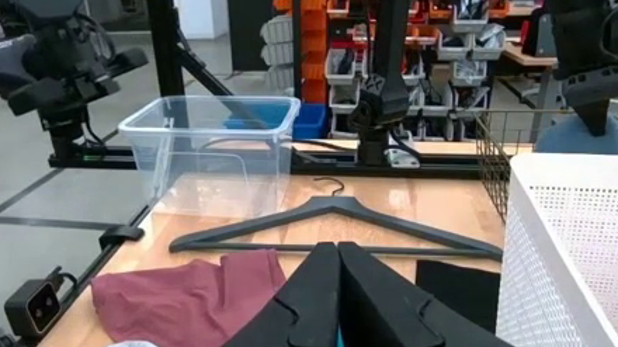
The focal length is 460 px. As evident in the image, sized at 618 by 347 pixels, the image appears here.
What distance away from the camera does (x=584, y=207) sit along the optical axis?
0.364m

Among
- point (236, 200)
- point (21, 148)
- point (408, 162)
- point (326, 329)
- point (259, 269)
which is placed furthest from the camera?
point (21, 148)

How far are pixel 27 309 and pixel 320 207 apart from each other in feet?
1.379

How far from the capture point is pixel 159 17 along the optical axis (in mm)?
765

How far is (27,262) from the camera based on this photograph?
83.03 inches

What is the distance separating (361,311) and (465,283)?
0.519m

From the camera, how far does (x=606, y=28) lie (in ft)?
1.594

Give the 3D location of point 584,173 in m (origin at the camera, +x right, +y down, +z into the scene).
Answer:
(0.212, 0.000, 0.356)

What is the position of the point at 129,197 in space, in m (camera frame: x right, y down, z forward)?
(-1.107, 0.148, 2.745)

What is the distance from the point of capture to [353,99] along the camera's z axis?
8.523 feet

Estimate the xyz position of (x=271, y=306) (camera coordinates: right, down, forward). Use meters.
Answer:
(-0.006, 0.021, 0.071)

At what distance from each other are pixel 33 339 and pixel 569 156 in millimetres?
545

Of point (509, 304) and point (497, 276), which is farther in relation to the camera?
point (497, 276)

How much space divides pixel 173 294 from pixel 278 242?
17.4 centimetres

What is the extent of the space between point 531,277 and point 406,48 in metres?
2.334

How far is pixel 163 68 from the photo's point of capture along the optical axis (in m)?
0.802

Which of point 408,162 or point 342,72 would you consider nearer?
point 408,162

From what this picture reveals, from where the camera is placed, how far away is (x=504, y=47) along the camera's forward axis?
235.3 cm

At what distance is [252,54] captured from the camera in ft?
16.885

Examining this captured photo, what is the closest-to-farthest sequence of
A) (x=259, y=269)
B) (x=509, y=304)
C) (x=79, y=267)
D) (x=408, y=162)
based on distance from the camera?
(x=509, y=304)
(x=259, y=269)
(x=408, y=162)
(x=79, y=267)

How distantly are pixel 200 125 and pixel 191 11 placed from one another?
498.7 centimetres

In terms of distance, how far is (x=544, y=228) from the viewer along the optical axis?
26.4 cm

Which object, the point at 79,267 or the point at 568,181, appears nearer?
the point at 568,181
